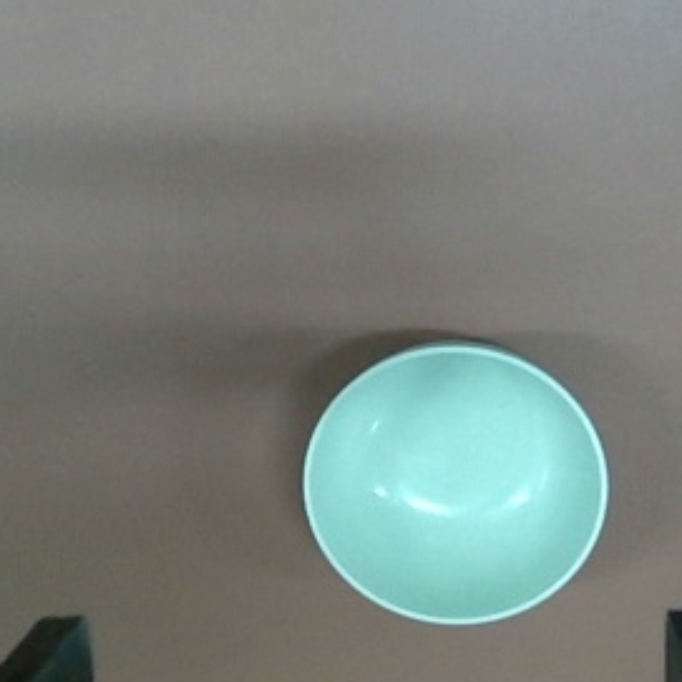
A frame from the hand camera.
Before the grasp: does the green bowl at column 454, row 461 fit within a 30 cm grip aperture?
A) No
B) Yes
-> B
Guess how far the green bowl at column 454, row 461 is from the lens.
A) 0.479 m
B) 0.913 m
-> A
